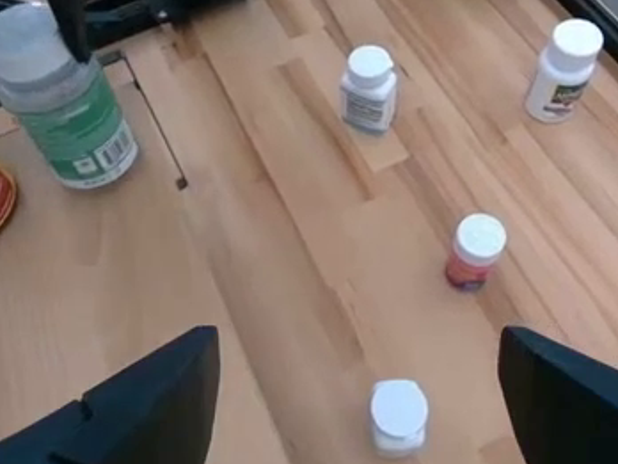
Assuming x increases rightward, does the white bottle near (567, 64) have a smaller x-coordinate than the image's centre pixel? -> No.
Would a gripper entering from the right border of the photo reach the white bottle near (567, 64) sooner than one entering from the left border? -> Yes.
